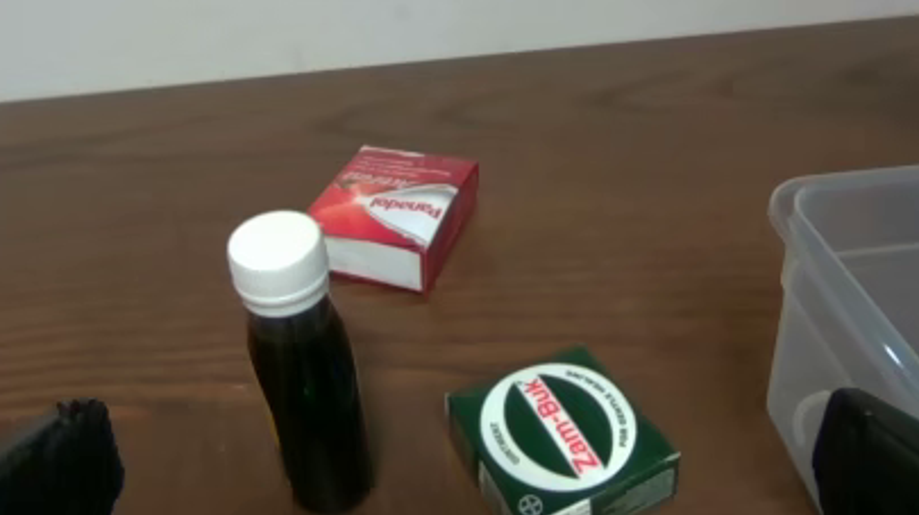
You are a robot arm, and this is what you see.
Is the red cardboard ActiFast carton at 389,212 too wide to fit between gripper fingers that open to 10cm?
(a) No
(b) Yes
Answer:
a
Seen from the wrist camera, is moving the red cardboard ActiFast carton at 389,212 toward the dark green carton at 570,461 a move to the right or to the left?
(a) left
(b) right
Answer:
b
With the red cardboard ActiFast carton at 389,212 as the fixed target, is the dark green carton at 570,461 moved down or up in the image?
(a) up
(b) down
Answer:
a
From where the camera sits, is the red cardboard ActiFast carton at 389,212 farther or closer than the dark green carton at 570,461?
(a) closer
(b) farther
Answer:
b
